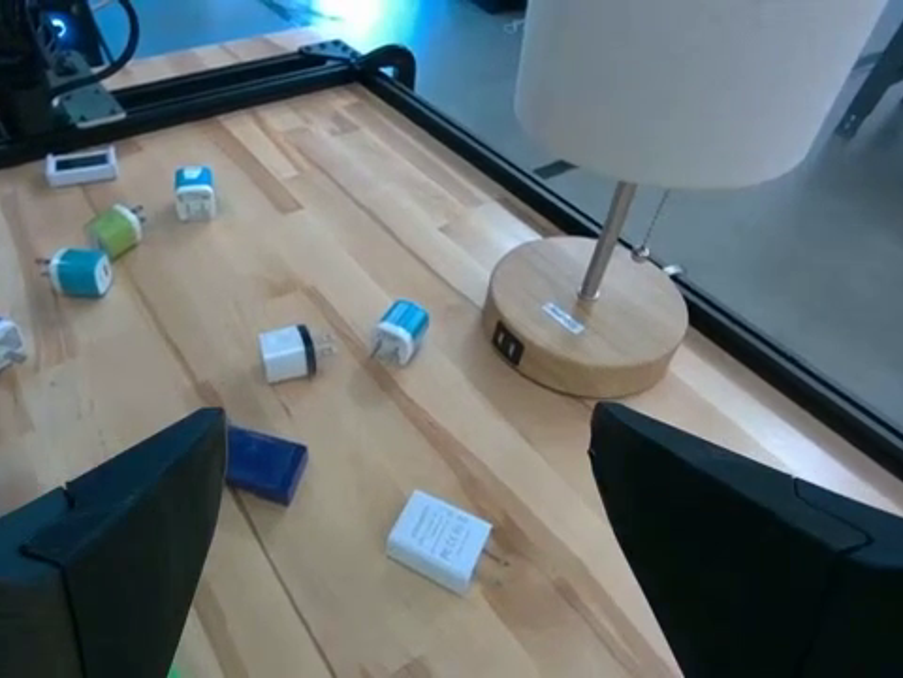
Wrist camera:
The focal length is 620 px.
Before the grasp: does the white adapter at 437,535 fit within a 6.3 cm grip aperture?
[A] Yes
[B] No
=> A
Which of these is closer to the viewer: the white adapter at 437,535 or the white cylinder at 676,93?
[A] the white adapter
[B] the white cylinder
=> B
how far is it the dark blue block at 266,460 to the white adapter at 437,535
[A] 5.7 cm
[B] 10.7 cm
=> B
